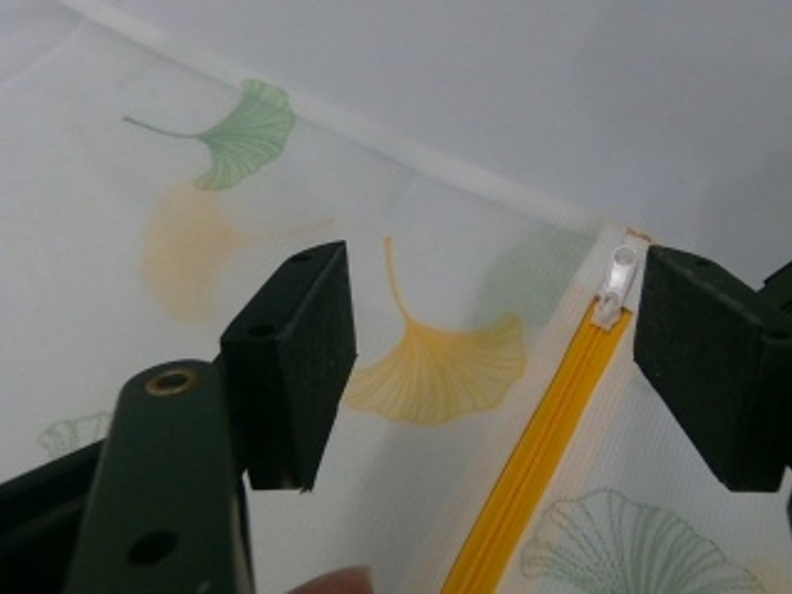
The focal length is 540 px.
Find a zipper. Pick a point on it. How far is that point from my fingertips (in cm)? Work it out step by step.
Where the fingertips would meet: pixel (484, 273), depth ≈ 10.8 cm
Zipper: pixel (528, 473), depth ≈ 13.8 cm
Ahead = object depth − fingertip depth = 13.8 − 10.8 = 3.0 cm
Right of the fingertips ≈ 1.3 cm
Down from the fingertips ≈ 5.0 cm
Distance = √(ahead² + right² + down²) = √(3.0² + 1.3² + 5.0²) = 6.0 cm
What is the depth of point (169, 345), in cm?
15.1
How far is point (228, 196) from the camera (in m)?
0.178
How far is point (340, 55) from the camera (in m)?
0.218
